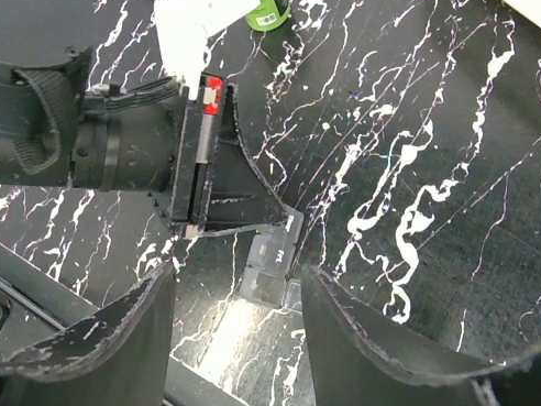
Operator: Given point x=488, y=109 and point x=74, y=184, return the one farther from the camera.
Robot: point x=488, y=109
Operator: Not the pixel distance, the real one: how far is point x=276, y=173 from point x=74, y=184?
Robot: 213 mm
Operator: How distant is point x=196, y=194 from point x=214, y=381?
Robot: 197 mm
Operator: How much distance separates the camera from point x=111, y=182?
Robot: 237 mm
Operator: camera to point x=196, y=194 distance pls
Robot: 257 mm
